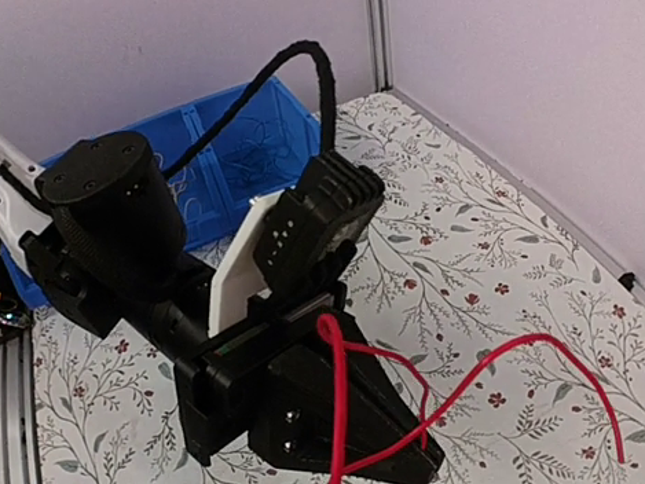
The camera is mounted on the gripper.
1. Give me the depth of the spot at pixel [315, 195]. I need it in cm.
Around 15.1 cm
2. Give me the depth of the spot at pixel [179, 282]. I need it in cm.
Around 23.5 cm
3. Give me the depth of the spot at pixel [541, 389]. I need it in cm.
Around 41.6 cm
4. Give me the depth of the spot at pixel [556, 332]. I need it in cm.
Around 45.9 cm
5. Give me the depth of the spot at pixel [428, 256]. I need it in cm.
Around 56.1 cm
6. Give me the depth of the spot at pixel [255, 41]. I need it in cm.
Around 78.3 cm
